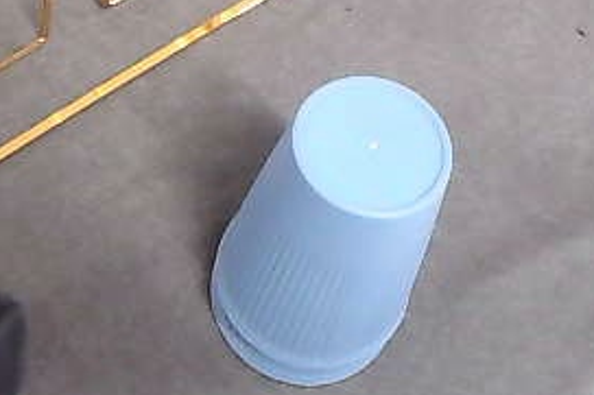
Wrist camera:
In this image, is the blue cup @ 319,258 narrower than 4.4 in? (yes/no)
yes
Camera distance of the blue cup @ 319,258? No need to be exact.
The camera is separated from the blue cup @ 319,258 by 35 cm.
